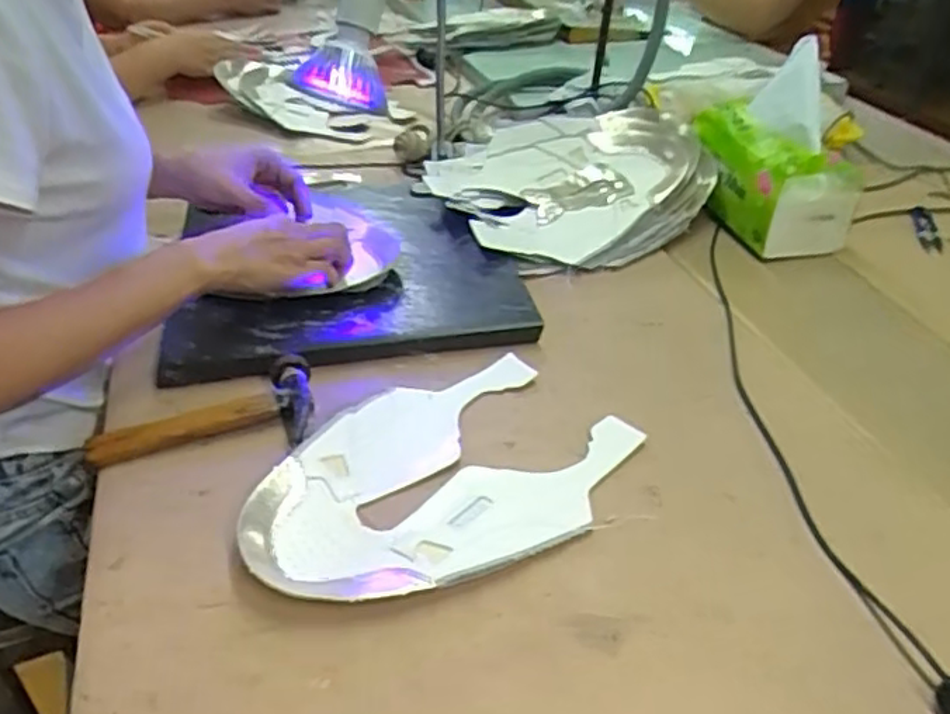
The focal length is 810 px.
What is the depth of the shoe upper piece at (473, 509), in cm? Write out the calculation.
Endpoints: (243, 564), (643, 432)
Real span ≈ 28.4 cm
Span in pixels = √((643 − 243)² + (564 − 432)²) = 421 px
Distance = focal length × real span ÷ span in pixels = 810 × 28.4 ÷ 421 = 54.6 cm
